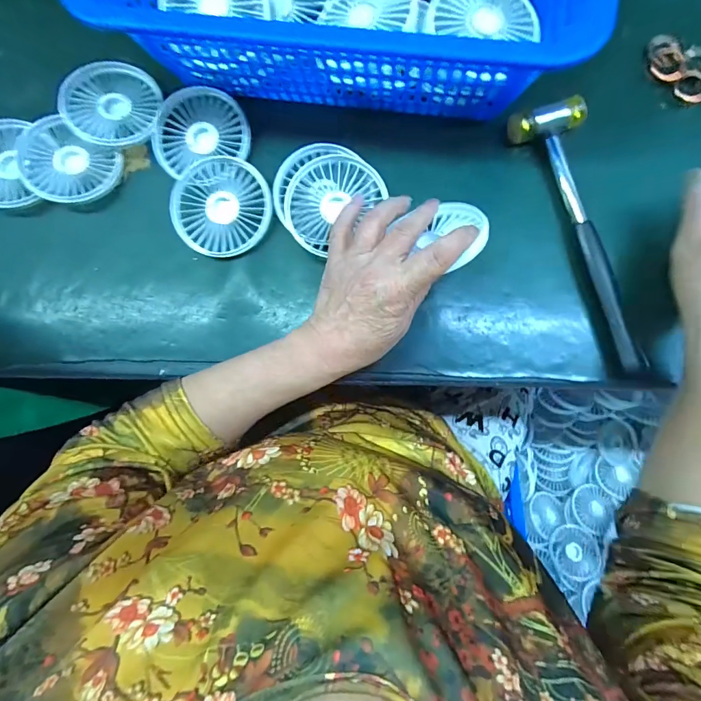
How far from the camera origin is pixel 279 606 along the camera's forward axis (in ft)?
0.596

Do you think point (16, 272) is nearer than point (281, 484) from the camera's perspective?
No

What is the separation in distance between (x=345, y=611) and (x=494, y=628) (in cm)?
8.5

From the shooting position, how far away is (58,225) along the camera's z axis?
0.384 meters

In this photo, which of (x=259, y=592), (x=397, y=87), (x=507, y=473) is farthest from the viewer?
(x=507, y=473)

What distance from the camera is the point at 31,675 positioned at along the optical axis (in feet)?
0.479

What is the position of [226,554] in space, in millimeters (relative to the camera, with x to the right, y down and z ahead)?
(-61, 100, 195)

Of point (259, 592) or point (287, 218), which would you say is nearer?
point (259, 592)

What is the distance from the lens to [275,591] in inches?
7.20

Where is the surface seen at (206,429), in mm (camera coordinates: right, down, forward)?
(-110, 61, 303)

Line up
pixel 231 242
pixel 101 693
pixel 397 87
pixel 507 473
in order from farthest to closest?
1. pixel 507 473
2. pixel 231 242
3. pixel 397 87
4. pixel 101 693

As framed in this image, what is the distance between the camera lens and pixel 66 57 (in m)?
0.408

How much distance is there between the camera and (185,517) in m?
0.227

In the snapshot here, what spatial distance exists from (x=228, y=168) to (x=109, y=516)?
0.293 meters

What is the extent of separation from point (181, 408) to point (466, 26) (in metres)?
0.362

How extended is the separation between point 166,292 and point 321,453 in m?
0.220

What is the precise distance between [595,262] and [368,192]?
202 millimetres

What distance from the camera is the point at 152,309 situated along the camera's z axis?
1.217 ft

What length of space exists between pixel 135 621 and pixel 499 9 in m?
0.444

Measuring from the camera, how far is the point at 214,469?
0.867 ft

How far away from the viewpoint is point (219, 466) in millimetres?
265

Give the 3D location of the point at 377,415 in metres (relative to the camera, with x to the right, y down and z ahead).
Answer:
(0.027, 0.065, 0.396)

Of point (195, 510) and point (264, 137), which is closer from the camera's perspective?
point (195, 510)
